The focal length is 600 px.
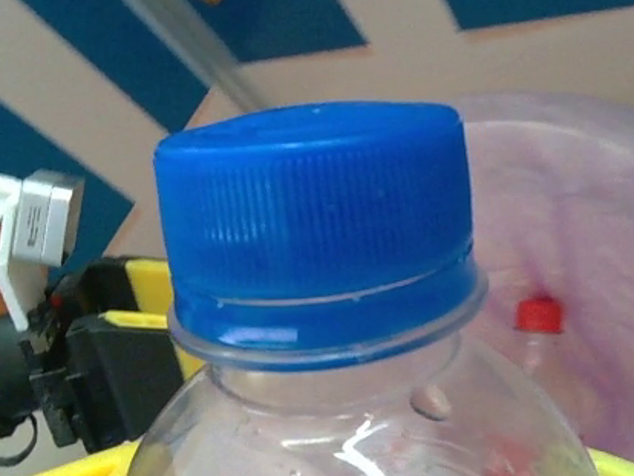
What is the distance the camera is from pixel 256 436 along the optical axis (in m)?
0.07

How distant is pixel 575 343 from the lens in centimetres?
37.7

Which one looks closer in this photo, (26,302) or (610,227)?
(610,227)

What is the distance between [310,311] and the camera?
0.07 m

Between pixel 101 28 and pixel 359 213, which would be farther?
pixel 101 28

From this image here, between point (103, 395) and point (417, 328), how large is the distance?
0.25 metres

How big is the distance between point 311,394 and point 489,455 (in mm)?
22

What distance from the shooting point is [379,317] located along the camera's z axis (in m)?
0.07

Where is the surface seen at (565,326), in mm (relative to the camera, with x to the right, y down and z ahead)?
(160, 57, 376)

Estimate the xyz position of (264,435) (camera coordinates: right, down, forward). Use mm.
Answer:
(-6, 24, 73)

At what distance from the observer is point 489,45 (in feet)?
2.06

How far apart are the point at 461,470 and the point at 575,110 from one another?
0.23 meters

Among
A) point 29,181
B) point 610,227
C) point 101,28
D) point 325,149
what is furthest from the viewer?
point 101,28

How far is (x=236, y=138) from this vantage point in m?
0.07

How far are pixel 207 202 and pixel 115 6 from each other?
827 mm

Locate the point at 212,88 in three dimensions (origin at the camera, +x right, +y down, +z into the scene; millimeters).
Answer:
(-154, -222, 910)

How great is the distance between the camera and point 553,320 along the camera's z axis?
1.233ft

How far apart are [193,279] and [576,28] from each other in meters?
0.59

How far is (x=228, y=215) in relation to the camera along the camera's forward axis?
6.6 centimetres

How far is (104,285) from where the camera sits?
0.38 meters

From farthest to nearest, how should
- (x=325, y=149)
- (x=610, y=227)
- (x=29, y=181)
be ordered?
(x=29, y=181), (x=610, y=227), (x=325, y=149)

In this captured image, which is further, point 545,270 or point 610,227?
point 545,270
